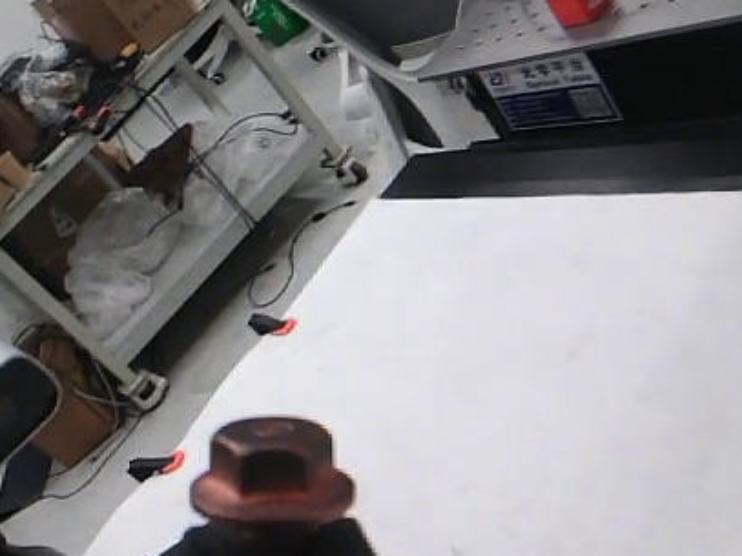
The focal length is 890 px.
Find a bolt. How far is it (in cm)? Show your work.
Location: (272, 473)
Opposite edges: (271, 523), (274, 419)
Size in pixels = sqrt((274 - 271)^2 + (523 - 419)^2) = 104 px
True size ≈ 1.2 cm
Distance from the camera = focal length * true size / size in pixels = 890 * 1.2 / 104 = 10.3 cm
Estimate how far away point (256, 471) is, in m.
0.10
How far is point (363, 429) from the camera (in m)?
0.63
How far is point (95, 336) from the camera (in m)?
2.65
